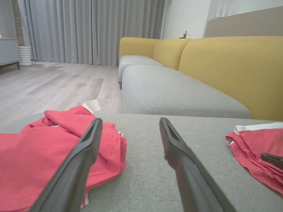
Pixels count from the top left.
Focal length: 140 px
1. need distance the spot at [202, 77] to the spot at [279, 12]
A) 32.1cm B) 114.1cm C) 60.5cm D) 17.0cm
C
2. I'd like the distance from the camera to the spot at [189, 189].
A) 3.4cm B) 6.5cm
B
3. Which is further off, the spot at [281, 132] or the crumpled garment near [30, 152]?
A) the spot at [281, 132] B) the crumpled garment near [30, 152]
A
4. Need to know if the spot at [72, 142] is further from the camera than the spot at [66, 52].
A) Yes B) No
B
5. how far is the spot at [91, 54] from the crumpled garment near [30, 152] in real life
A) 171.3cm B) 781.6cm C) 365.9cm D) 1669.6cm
C
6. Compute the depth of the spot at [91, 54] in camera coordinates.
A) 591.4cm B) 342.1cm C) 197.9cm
B
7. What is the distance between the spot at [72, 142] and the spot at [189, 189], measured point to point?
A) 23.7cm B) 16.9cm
B
